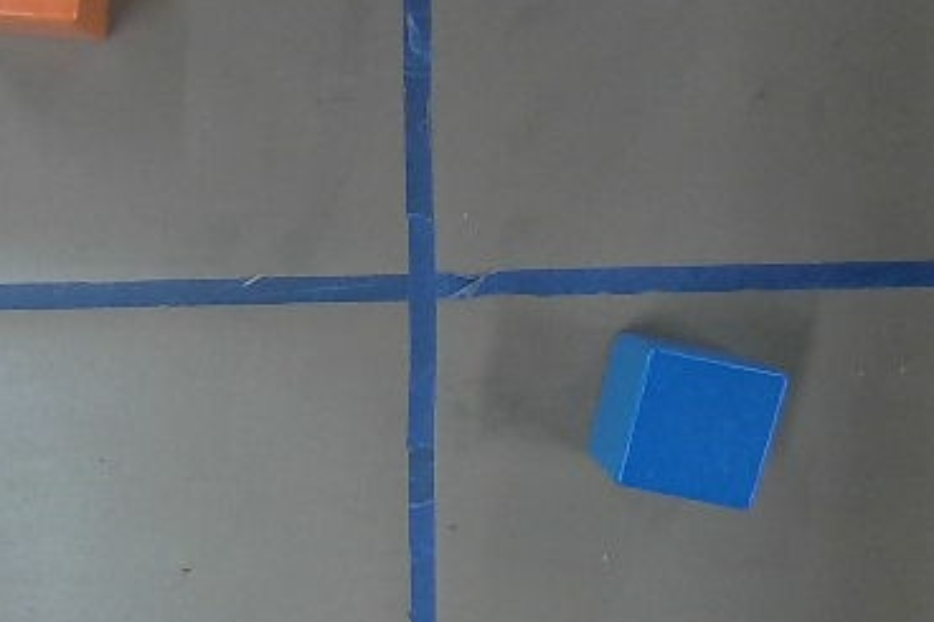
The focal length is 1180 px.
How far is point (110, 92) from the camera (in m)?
0.428
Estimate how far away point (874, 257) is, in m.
0.436
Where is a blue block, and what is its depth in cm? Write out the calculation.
Location: (686, 417)
Edges: (599, 402), (770, 441)
Size in the image = √((770 - 599)² + (441 - 402)²) = 175 px
Actual size ≈ 6.2 cm
Distance = focal length × actual size / size in the image = 1180 × 6.2 / 175 = 41.8 cm
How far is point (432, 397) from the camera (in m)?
0.449
